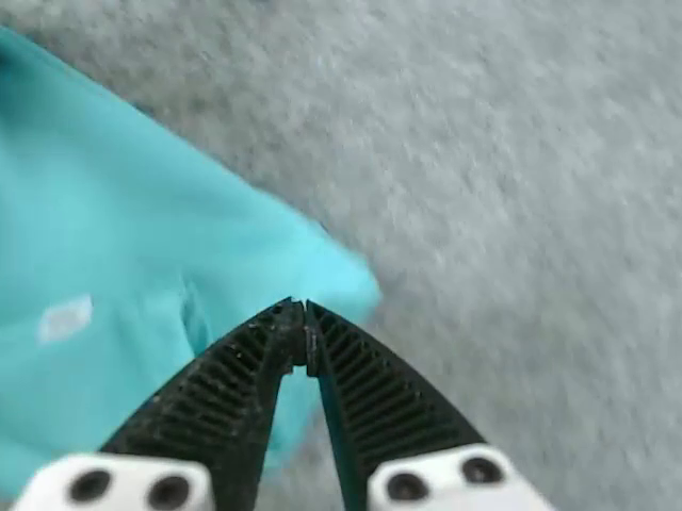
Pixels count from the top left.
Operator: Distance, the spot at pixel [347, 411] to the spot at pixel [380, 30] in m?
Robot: 0.150
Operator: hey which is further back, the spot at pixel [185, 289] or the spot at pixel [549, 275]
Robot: spot at pixel [549, 275]
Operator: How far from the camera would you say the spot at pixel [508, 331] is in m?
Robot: 0.204
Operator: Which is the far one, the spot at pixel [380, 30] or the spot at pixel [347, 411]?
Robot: spot at pixel [380, 30]
